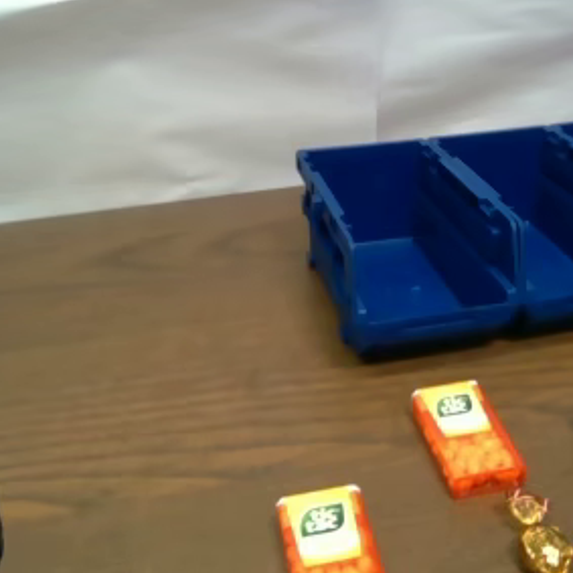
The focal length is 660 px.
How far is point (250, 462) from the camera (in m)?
0.33
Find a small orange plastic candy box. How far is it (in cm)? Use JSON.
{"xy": [331, 551], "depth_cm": 27.2}
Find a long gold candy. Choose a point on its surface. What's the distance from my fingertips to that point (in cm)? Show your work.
Where the fingertips would meet: at (303, 524), depth ~ 9.6 cm
Long gold candy: at (543, 541), depth ~ 27.3 cm
Forward = object depth - fingertip depth = 27.3 - 9.6 = 17.7 cm
Right of the fingertips ~ 10.1 cm
Down from the fingertips ~ 7.3 cm
Distance = sqrt(forward**2 + right**2 + down**2) = sqrt(17.7**2 + 10.1**2 + 7.3**2) = 21.6 cm
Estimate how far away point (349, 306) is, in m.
0.39
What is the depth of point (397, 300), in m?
0.45
